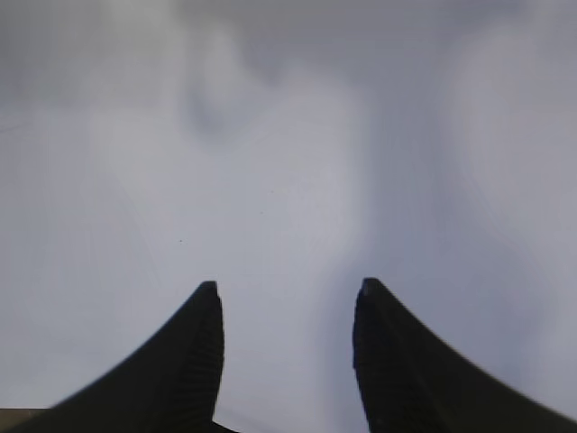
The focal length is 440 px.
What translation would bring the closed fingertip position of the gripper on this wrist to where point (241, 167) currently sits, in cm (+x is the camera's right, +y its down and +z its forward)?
(-2.8, -4.5, 13.9)

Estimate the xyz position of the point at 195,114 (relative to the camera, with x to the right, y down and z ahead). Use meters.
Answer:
(-0.054, -0.049, 0.252)

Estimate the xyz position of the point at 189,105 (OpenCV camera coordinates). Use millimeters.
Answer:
(-57, -53, 251)

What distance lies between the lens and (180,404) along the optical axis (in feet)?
0.25

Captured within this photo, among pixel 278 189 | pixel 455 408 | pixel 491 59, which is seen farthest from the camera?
pixel 278 189

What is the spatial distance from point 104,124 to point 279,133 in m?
0.10

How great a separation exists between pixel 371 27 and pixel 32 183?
222 millimetres

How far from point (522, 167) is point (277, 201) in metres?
0.14

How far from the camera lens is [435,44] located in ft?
0.75

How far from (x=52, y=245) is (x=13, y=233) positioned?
2.6 cm

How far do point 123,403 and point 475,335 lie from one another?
0.26 m

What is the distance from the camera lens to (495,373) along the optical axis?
289mm

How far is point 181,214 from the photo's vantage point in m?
0.27

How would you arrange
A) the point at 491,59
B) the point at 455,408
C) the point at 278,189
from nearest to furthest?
1. the point at 455,408
2. the point at 491,59
3. the point at 278,189

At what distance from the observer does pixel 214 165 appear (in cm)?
26.1

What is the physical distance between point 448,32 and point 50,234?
0.27 m

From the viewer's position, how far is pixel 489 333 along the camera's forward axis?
0.28 meters

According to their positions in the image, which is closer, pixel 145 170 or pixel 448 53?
pixel 448 53

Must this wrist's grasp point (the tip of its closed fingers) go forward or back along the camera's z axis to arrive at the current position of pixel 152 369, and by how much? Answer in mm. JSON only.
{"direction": "back", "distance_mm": 45}

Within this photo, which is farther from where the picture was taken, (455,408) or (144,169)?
(144,169)

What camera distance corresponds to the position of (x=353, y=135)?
247 millimetres

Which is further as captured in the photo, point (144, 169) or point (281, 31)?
point (144, 169)

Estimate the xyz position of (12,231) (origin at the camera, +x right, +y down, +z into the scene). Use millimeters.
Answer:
(-181, 20, 290)

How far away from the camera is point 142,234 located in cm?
28.1

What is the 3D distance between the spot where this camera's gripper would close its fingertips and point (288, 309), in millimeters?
174

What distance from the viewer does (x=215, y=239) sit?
10.92 inches

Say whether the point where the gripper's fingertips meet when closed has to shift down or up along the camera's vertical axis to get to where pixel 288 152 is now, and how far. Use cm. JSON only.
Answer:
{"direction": "up", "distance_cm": 5.2}
